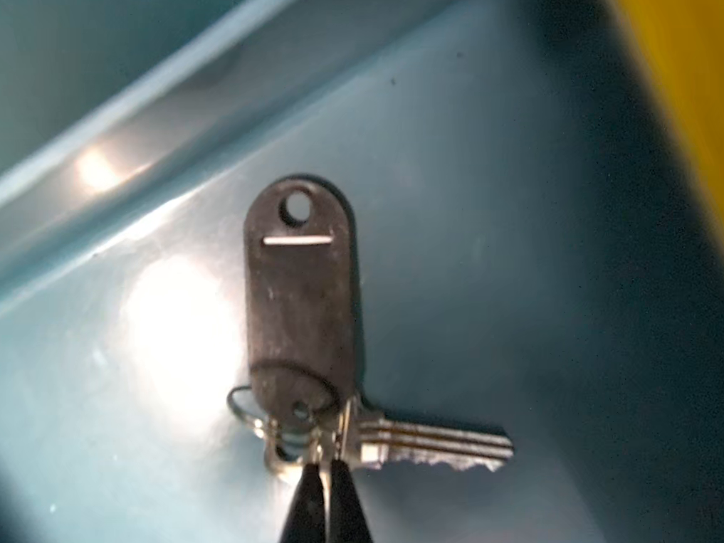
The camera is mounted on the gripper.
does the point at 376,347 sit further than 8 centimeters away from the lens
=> yes
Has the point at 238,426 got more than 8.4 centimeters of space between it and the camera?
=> yes
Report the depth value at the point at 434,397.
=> Along the camera's viewing axis, the point at 434,397 is 12.2 centimeters out.
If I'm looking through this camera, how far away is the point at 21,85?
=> Relative to the camera, the point at 21,85 sits at a depth of 15.0 centimeters.
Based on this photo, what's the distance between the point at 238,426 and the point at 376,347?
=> distance from the point at 238,426 to the point at 376,347 is roughly 4.0 centimeters
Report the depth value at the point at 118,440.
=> The distance from the camera to the point at 118,440 is 12.0 centimeters.
